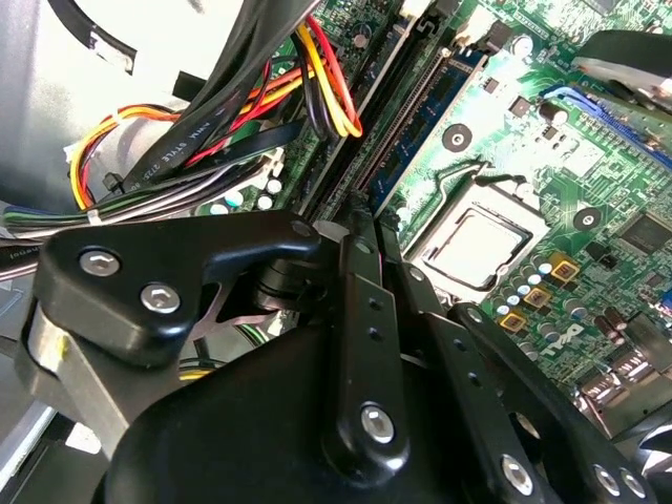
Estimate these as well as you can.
**the depth at the point at (363, 370)?**
2.9 in from the camera.

**checking depth order, the point at (142, 377) or the point at (490, 176) nearer the camera?**
The point at (142, 377), it seems.

**Which is closer: the point at (578, 96), the point at (37, 461)?**
The point at (578, 96) is nearer.

**distance from camera to the point at (519, 370)?**
Looks like 4.0 in.

**What is the distance between the camera and the point at (210, 315)?**
The depth is 3.9 in.

**Roughly how far is the point at (363, 370) from the point at (519, 370) in the actual scene?**
2.0 in

